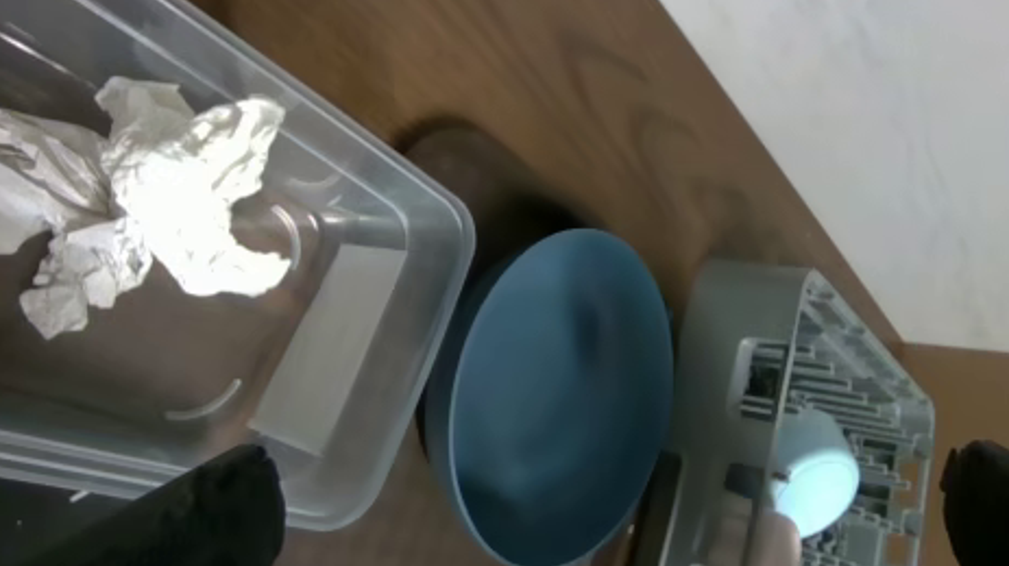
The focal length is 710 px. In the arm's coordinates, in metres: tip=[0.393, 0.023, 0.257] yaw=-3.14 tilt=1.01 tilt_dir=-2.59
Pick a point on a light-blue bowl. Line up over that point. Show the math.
Light-blue bowl: at (548, 399)
Where the gripper would land: (17, 318)
Gap right in the image ≈ 0.282 m
Gap up in the image ≈ -0.078 m
Image right, in the arm's axes = (cos(yaw), sin(yaw)) = (cos(-3.14), sin(-3.14)) = (-1.000, -0.002)
Image up, in the arm's axes = (-sin(yaw), cos(yaw)) = (0.002, -1.000)
Move = gap right * image right + gap up * image up = 0.282 * (-1.000, -0.002) + (-0.078) * (0.002, -1.000) = (-0.282, 0.077) m
Goal = tip + move = (0.393, 0.023) + (-0.282, 0.077) = (0.111, 0.100) m
Length of the move = sqrt((-0.282)^2 + 0.077^2) = 0.292 m
Lined up already (within 0.02 m)? 0.292 >= 0.02, so no
